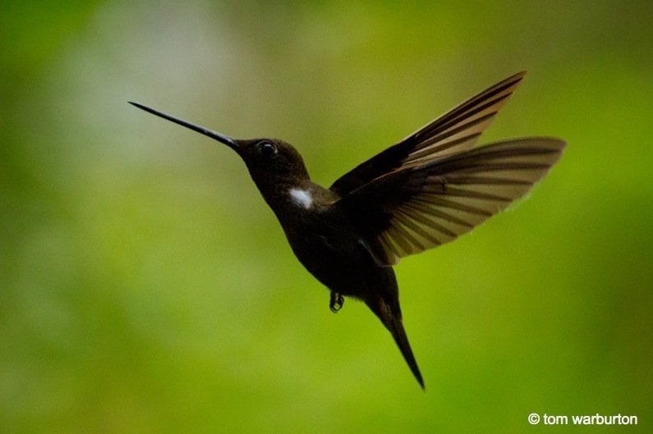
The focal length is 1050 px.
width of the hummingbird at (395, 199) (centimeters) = 7.5
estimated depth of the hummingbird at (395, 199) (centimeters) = 27.6
